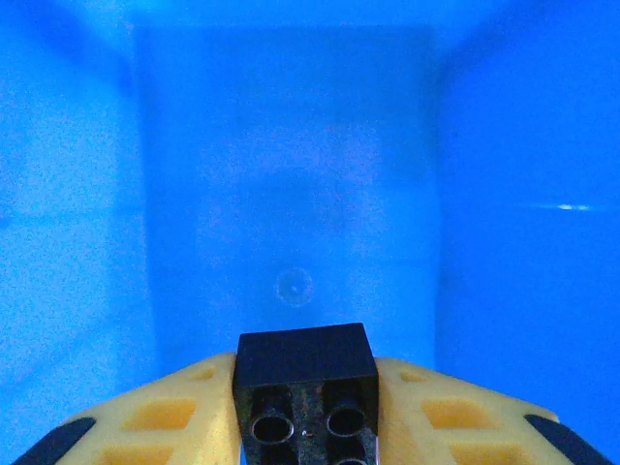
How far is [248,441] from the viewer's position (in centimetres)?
8.2

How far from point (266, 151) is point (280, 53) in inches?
1.57

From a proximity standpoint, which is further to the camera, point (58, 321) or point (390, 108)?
point (390, 108)

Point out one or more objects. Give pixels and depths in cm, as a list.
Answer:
- black lego (305, 363): 8.3 cm
- bare blue floor (291, 194): 16.3 cm

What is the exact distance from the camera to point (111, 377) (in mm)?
131

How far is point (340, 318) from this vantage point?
0.555 feet

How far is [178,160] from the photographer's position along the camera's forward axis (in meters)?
0.158

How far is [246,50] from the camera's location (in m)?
0.154

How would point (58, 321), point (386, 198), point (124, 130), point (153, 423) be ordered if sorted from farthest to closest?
point (386, 198), point (124, 130), point (58, 321), point (153, 423)

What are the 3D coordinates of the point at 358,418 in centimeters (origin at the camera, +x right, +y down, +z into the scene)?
(1.2, 3.9, 8.0)

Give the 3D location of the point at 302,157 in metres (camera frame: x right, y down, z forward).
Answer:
(-0.001, -0.032, 0.161)

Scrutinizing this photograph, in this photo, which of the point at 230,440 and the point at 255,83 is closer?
the point at 230,440

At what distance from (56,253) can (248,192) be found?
76mm

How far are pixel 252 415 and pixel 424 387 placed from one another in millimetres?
35

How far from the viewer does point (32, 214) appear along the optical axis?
98 millimetres

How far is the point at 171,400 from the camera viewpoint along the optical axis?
2.75 inches

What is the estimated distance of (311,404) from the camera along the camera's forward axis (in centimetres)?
8.1

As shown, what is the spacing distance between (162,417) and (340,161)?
0.120 meters
